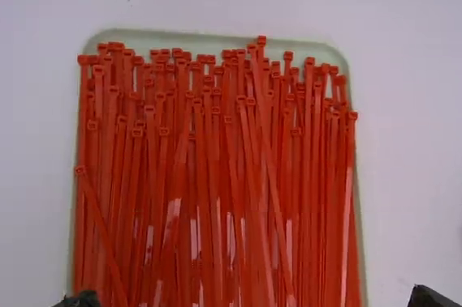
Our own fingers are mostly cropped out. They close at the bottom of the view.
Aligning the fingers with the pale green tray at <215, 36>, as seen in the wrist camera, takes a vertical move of 7 cm up.
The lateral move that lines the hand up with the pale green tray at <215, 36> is 4 cm left.
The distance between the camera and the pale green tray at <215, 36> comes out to 32 cm.
